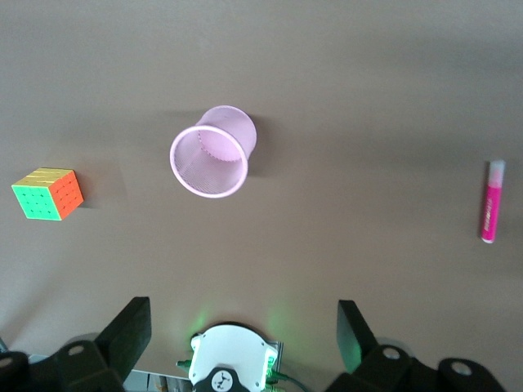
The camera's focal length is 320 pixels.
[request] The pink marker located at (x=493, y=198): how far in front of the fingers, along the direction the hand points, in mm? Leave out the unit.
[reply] 272
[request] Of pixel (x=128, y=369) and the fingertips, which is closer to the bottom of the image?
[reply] pixel (x=128, y=369)
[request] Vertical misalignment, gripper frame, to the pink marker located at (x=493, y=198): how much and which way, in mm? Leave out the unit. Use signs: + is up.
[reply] +41
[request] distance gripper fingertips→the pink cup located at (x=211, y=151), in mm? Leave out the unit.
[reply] 324
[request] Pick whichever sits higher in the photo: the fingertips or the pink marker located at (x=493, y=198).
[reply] the pink marker located at (x=493, y=198)
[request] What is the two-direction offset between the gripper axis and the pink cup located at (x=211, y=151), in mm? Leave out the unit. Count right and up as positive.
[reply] [-65, +105]
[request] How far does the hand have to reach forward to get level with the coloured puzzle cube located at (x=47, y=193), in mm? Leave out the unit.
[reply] 302
